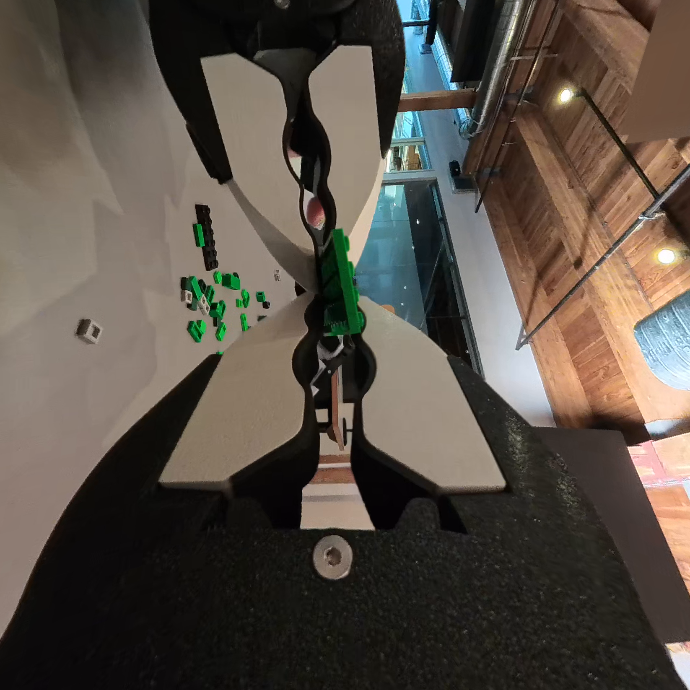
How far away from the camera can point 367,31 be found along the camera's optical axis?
0.393ft

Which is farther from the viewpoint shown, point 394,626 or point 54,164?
point 54,164

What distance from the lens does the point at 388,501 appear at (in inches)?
2.98

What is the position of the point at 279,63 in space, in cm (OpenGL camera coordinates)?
(-2.7, 11.7, -13.1)

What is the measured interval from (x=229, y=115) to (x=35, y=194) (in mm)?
75

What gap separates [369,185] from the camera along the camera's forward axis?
0.132 meters

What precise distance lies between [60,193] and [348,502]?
12.953 ft

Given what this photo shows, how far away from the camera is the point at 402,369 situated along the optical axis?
0.298 ft

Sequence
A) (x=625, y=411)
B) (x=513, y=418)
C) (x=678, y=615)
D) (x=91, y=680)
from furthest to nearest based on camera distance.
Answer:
(x=625, y=411) > (x=678, y=615) > (x=513, y=418) > (x=91, y=680)

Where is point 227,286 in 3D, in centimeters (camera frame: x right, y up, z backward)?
(-10.5, 5.4, -29.7)

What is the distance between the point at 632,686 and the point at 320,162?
0.161 m

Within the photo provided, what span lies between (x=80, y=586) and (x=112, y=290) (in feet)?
0.455

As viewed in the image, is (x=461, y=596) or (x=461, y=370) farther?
(x=461, y=370)

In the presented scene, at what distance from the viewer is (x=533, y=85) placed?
14.369 ft

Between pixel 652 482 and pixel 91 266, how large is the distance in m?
3.484

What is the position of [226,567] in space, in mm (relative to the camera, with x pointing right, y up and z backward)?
(-17, -31, -50)

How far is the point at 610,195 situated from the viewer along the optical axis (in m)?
3.350

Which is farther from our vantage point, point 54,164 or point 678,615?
point 678,615

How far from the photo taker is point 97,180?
144mm

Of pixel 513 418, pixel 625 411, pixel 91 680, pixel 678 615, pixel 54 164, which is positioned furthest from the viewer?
pixel 625 411

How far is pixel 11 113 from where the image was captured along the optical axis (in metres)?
0.106

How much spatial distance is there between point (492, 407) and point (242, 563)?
6.0 cm

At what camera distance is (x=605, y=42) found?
2713mm
